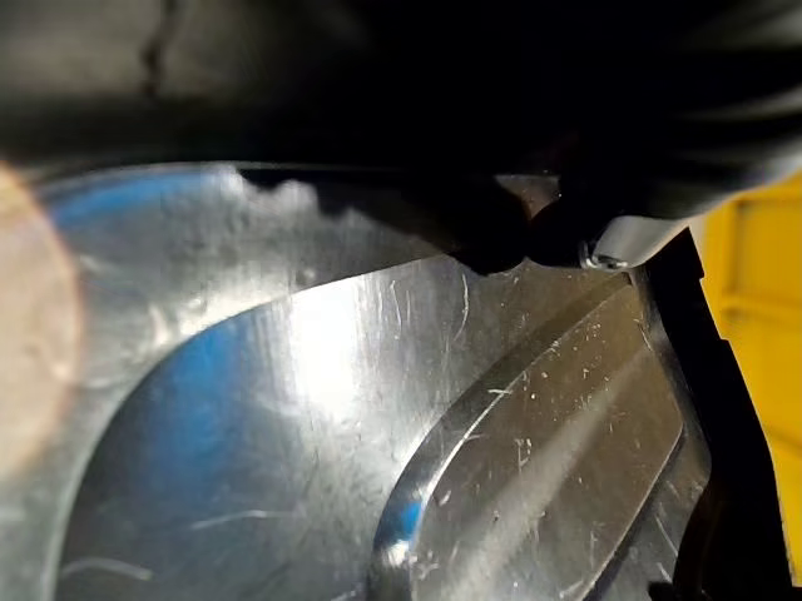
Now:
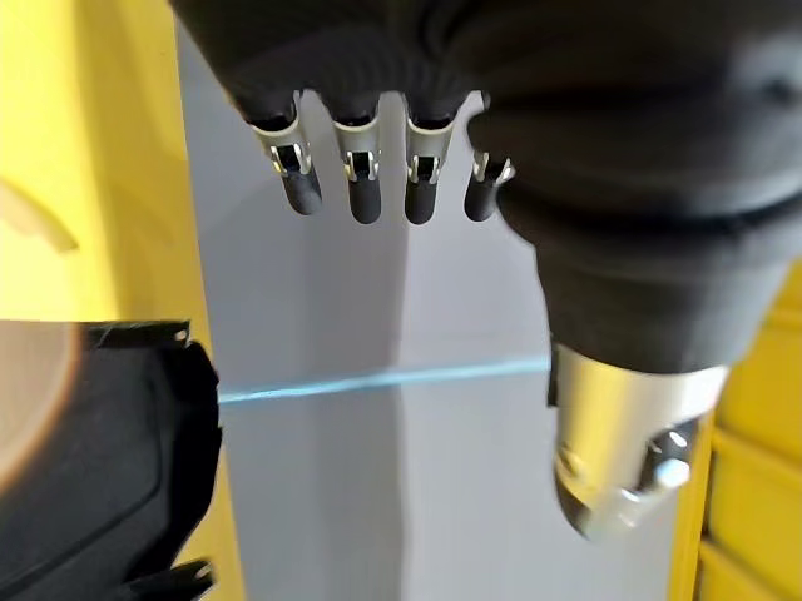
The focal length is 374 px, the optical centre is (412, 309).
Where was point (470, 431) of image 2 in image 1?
hidden
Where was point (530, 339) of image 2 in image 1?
hidden
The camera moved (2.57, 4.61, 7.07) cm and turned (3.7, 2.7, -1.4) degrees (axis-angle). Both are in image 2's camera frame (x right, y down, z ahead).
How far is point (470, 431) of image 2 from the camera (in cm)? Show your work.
In image 1: hidden, so can't triangulate
Depth ≈ 77.7 cm
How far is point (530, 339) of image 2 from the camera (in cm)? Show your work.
In image 1: hidden, so can't triangulate
Depth ≈ 79.5 cm
